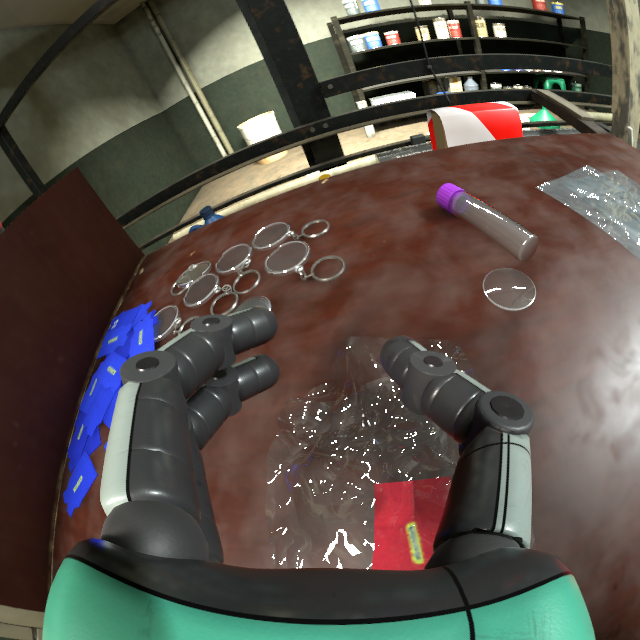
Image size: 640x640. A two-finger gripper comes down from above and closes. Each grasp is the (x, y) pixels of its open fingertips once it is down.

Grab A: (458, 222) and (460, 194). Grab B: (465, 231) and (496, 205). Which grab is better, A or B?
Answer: A

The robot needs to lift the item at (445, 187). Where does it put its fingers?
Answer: [[426, 206], [479, 205]]

